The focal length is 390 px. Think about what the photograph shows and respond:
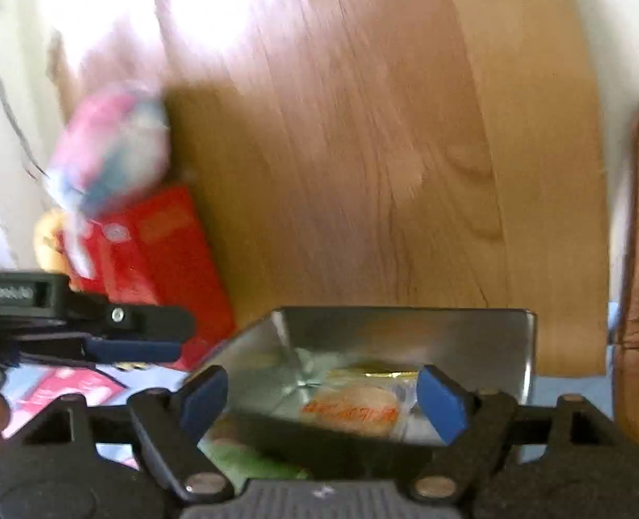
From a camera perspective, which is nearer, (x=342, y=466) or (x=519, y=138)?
(x=342, y=466)

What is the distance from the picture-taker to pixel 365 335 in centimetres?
28.9

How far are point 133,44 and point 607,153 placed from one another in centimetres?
51.2

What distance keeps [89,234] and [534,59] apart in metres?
0.439

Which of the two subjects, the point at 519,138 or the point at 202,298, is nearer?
the point at 519,138

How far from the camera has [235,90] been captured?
0.353m

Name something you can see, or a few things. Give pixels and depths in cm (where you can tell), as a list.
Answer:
- metal tray (461, 334): 24.7 cm
- green packet (232, 459)
- wrapped round snack (354, 410)
- red box (164, 253): 39.1 cm

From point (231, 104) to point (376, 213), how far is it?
0.182 meters

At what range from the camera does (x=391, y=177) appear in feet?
1.031

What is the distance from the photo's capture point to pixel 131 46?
0.399m

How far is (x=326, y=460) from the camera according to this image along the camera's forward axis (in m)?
0.167

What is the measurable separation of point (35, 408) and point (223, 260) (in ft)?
1.068

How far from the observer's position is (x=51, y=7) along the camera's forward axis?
17.70 inches

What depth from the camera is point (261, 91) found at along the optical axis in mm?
338

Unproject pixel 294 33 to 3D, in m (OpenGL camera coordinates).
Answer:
(-0.022, 0.195, -0.293)

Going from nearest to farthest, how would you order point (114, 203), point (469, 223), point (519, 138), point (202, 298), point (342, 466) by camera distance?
1. point (342, 466)
2. point (519, 138)
3. point (469, 223)
4. point (114, 203)
5. point (202, 298)

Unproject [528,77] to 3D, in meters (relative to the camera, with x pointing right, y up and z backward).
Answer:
(0.141, 0.126, -0.217)

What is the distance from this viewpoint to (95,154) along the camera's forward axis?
32.6cm
